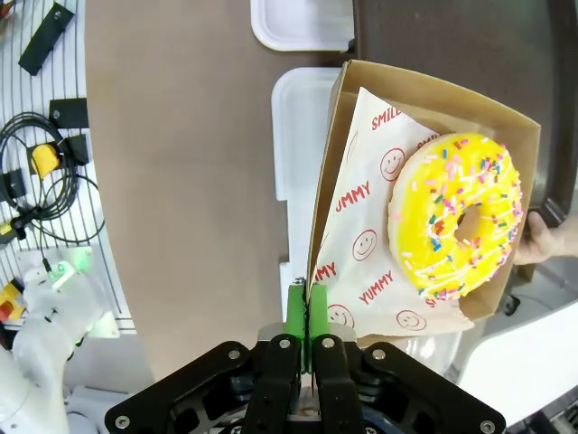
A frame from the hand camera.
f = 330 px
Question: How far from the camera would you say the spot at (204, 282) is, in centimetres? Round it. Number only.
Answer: 51

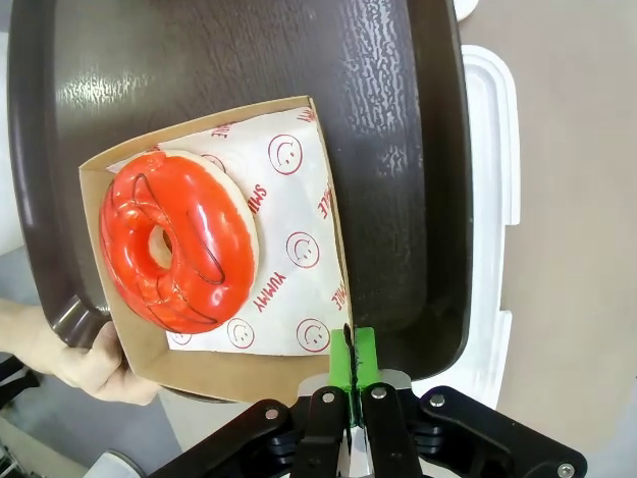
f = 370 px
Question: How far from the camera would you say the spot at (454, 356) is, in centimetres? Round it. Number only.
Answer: 18

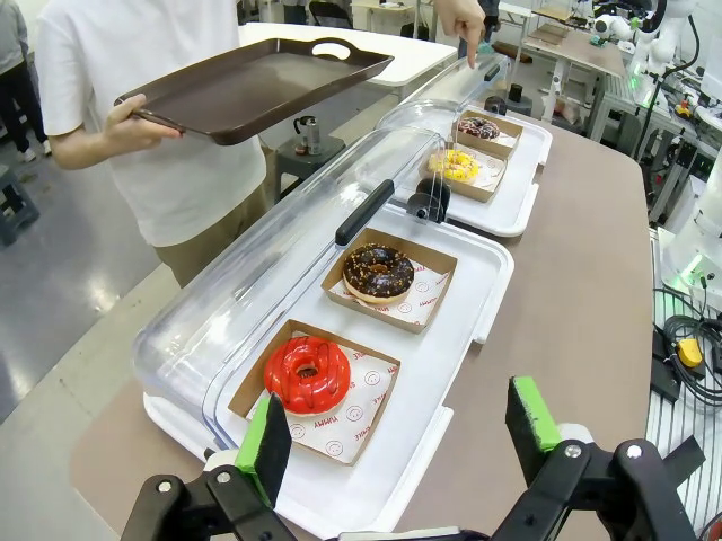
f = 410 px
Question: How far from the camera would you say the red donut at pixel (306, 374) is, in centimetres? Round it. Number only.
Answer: 43

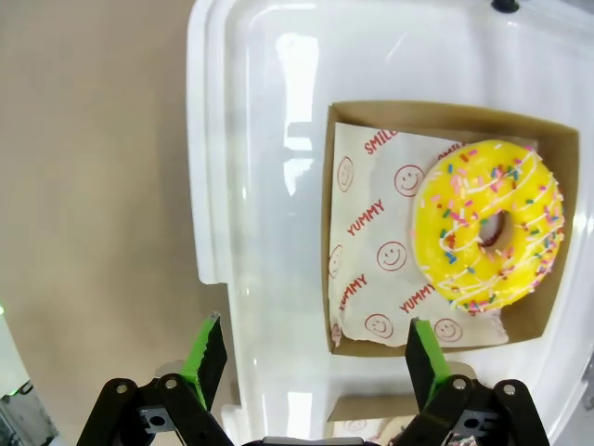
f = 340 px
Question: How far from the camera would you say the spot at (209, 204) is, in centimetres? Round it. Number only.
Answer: 17

